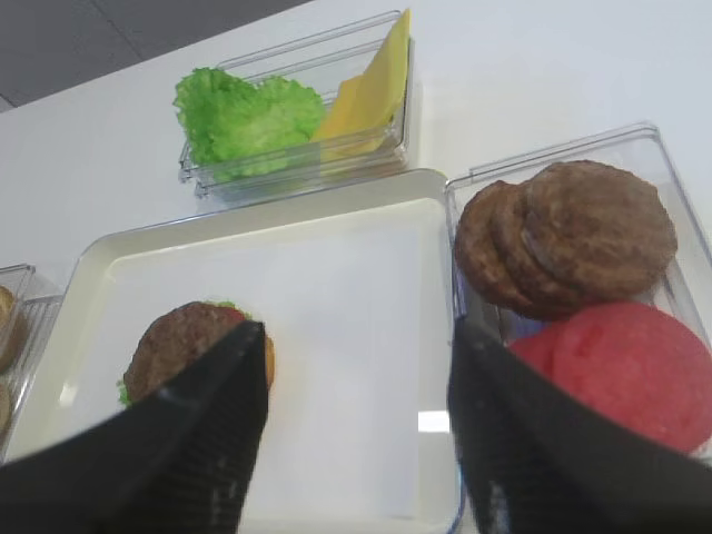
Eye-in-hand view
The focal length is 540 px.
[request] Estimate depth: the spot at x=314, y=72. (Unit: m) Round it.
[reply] I'd say 0.53 metres.
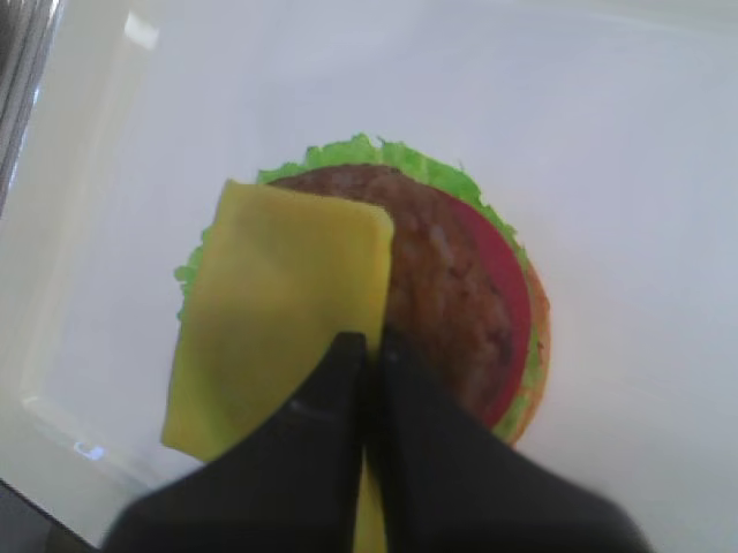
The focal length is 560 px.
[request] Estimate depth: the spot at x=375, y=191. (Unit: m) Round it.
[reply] I'd say 0.15 metres.
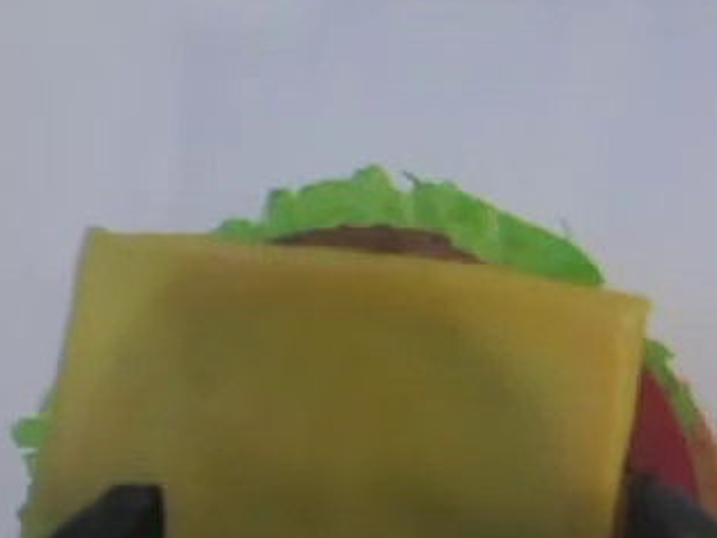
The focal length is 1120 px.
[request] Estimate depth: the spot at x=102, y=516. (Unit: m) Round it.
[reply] I'd say 0.11 metres.
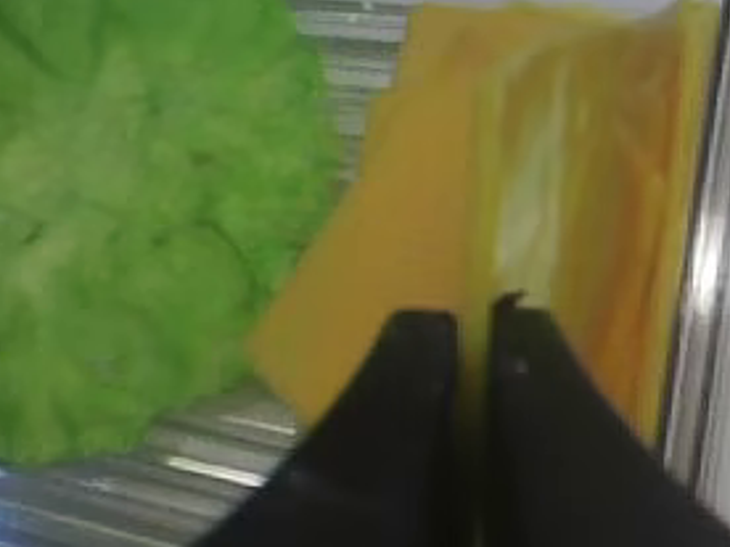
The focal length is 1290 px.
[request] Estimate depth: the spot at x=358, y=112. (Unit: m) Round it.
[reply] I'd say 0.27 metres.
